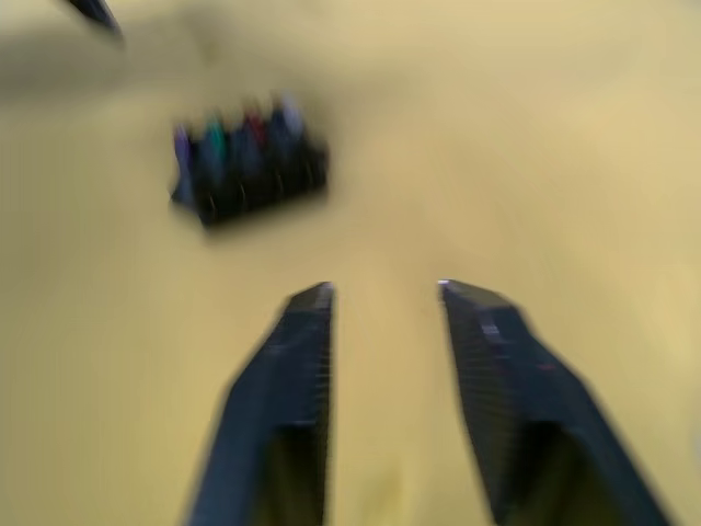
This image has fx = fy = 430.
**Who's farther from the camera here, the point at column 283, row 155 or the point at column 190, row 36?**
point at column 190, row 36

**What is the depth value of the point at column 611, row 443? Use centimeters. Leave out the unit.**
5.9

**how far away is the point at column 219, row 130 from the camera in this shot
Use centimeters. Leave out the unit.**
19.3

